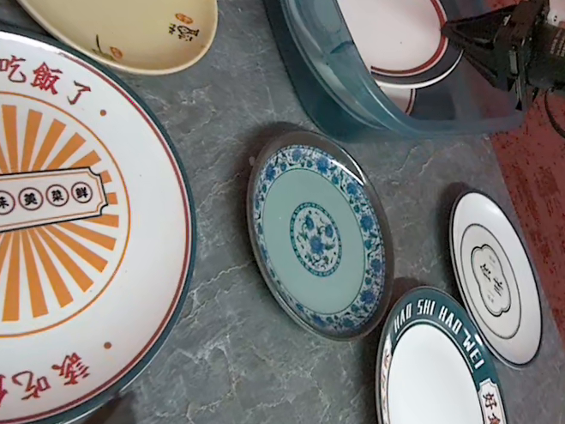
Let me know the depth of the surface at (x=369, y=5).
around 550 millimetres

Is the surface at (x=205, y=57) nearer than 300 millimetres to the camera or not?
no

The surface at (x=434, y=328) is it farther from camera than the surface at (x=119, y=10)?
yes

